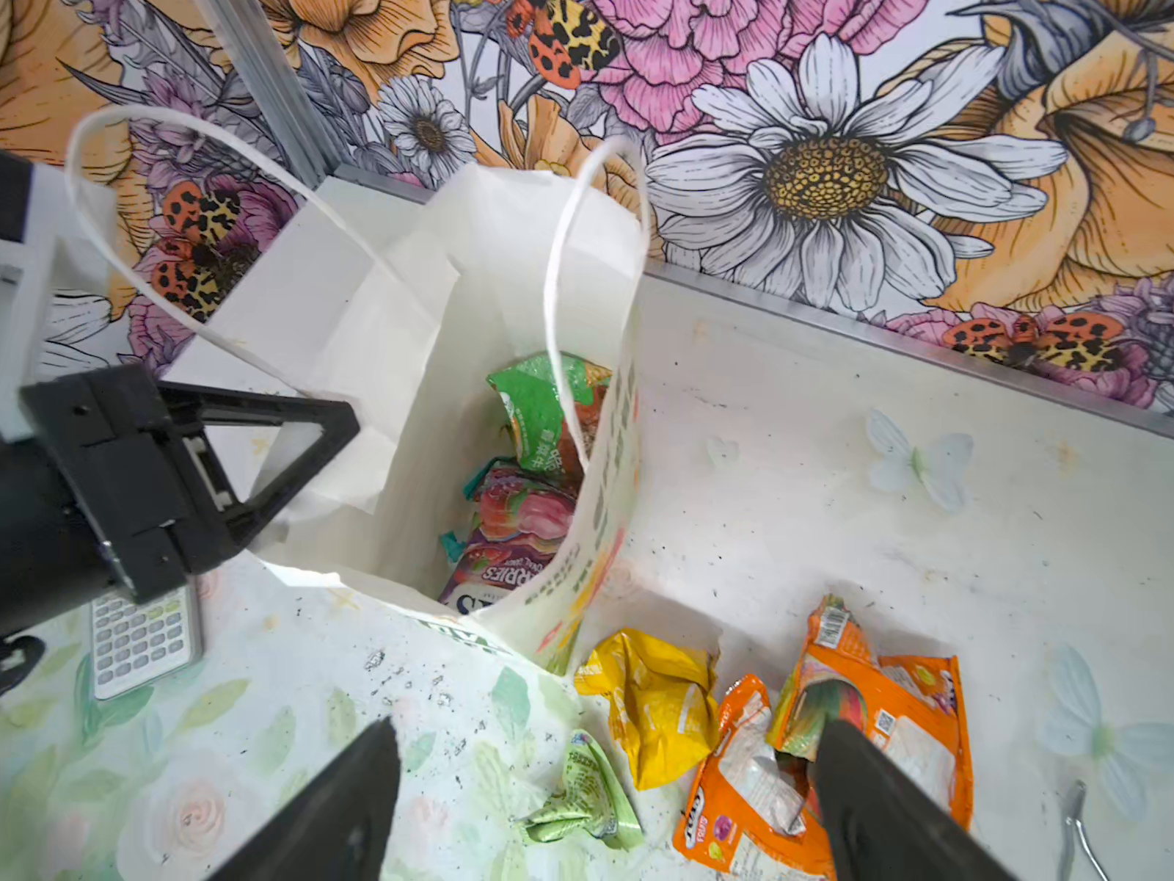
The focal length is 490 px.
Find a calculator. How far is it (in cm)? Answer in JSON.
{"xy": [144, 640], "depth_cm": 41.9}
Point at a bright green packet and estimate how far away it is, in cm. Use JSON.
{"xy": [589, 805], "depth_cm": 33.7}
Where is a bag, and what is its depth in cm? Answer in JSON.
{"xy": [511, 277], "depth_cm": 32.2}
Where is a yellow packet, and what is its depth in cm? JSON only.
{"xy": [653, 677], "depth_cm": 35.2}
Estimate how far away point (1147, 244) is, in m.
0.393
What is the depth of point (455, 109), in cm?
54.3
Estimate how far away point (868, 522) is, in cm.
45.8
